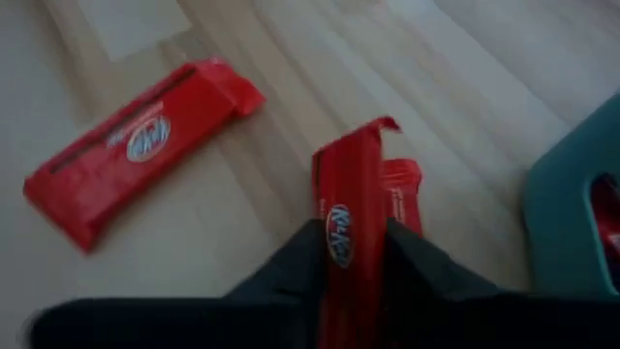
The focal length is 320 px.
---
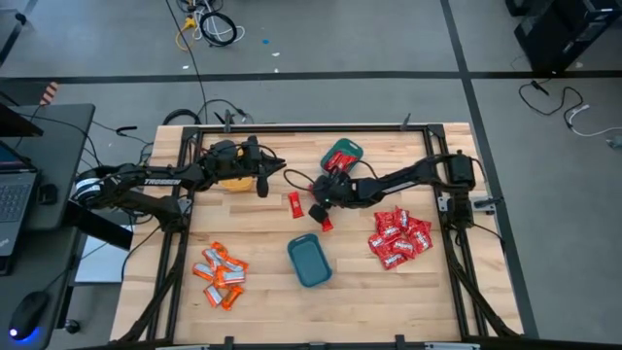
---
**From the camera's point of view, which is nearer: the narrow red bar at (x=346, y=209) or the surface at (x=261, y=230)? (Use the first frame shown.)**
The closer one is the narrow red bar at (x=346, y=209).

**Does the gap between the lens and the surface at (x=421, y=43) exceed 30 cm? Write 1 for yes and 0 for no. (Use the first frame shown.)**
0

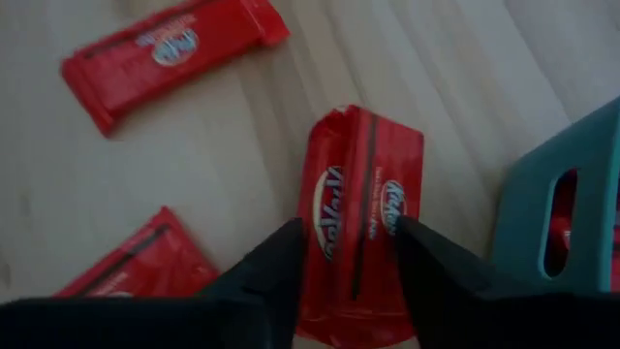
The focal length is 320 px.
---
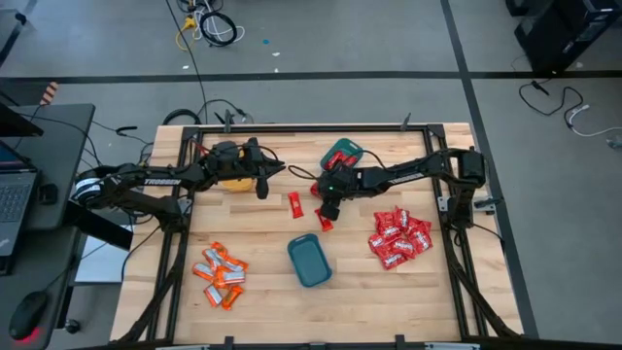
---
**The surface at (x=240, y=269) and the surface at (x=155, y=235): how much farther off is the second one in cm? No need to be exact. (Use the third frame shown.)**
The surface at (x=155, y=235) is 4 cm farther back.

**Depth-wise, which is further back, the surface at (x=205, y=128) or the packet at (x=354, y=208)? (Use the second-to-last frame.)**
The surface at (x=205, y=128) is farther.

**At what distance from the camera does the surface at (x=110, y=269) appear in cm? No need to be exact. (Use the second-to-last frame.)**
About 11 cm from the camera.

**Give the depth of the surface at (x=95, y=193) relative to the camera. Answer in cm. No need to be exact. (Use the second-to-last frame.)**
Its depth is about 12 cm.

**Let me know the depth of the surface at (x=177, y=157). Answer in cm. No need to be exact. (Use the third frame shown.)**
I'd say 13 cm.

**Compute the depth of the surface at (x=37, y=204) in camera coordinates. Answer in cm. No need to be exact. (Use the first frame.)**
11 cm, roughly.

